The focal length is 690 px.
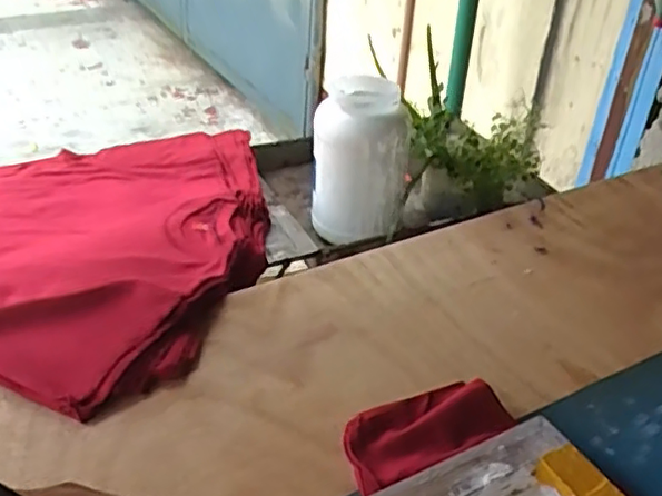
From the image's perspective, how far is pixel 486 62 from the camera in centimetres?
206.8

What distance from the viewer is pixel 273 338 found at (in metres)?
0.837

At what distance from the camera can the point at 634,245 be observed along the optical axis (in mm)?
1016

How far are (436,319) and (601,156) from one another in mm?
876

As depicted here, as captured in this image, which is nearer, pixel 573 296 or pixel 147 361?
pixel 147 361

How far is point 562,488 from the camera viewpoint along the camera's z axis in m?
0.622

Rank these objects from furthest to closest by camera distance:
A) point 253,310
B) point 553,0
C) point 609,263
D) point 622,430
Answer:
point 553,0, point 609,263, point 253,310, point 622,430

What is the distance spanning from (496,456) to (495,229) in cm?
45.7

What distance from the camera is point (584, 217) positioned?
42.30 inches

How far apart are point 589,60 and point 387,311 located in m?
1.117

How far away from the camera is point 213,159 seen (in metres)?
1.202

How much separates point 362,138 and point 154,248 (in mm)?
343

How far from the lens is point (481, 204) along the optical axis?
3.870 ft

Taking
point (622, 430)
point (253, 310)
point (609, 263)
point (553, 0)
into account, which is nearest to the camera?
point (622, 430)

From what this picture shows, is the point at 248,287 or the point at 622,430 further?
the point at 248,287

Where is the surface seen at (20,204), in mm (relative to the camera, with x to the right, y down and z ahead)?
(-461, -65, 1060)

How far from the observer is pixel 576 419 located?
734 millimetres

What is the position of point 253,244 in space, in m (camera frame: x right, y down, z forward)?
(-0.111, -0.006, 0.999)

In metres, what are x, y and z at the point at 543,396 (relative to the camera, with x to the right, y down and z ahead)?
(0.239, 0.167, 0.768)

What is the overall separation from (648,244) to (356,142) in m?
0.464

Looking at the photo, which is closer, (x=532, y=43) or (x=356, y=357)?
(x=356, y=357)

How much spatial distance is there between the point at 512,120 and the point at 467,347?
0.551m

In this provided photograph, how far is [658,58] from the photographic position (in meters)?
1.386
